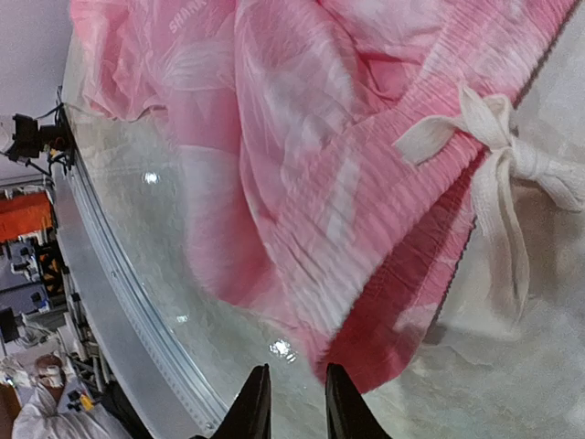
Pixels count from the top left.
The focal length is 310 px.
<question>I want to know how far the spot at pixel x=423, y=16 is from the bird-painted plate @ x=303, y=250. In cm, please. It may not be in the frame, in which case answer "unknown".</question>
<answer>unknown</answer>
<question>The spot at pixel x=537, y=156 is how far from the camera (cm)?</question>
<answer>9.5 centimeters</answer>
